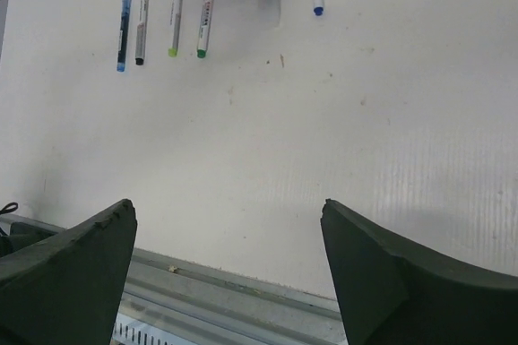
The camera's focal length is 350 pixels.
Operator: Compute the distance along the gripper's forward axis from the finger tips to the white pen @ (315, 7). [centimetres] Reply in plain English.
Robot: Counting only the direction the gripper points, the white pen @ (315, 7) is ahead of the jaw tips by 26.7 centimeters.
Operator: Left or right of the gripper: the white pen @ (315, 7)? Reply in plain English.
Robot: For alignment with the white pen @ (315, 7), the direction of travel is right.
